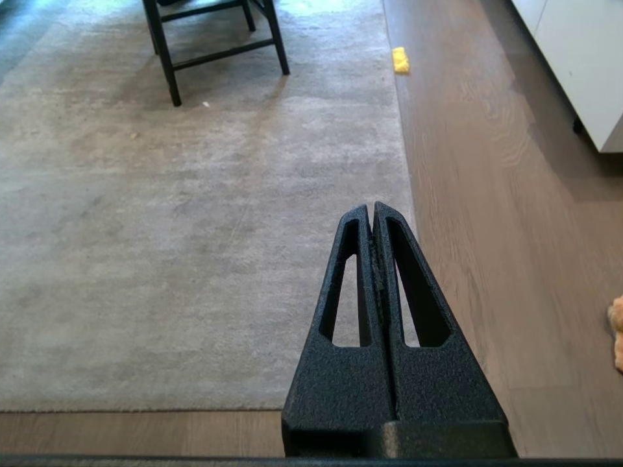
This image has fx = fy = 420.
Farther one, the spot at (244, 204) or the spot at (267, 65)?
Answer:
The spot at (267, 65) is the more distant one.
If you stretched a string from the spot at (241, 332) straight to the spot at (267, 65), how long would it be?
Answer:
~106.7 centimeters
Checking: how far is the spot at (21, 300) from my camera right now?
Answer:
It's 101.0 centimeters away.
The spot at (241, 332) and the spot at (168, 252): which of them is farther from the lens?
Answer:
The spot at (168, 252), it's more distant.
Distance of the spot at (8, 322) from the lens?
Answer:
I'd say 97.6 centimeters.
